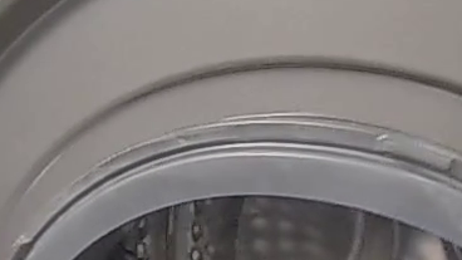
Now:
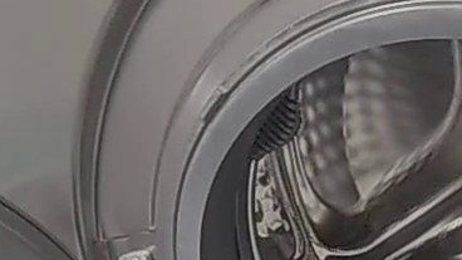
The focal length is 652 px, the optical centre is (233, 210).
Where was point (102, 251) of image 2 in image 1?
out of view
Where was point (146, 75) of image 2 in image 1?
out of view
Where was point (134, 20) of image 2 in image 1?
out of view
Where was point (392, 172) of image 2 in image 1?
out of view
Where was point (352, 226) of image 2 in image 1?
out of view
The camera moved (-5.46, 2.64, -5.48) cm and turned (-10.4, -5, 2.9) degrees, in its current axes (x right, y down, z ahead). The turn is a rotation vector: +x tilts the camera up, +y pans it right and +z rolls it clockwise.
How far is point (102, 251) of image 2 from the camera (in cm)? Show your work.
Match in image 1: out of view, so can't triangulate
Estimated depth: about 41.0 cm
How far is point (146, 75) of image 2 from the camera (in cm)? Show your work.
Match in image 1: out of view, so can't triangulate
Estimated depth: about 33.5 cm
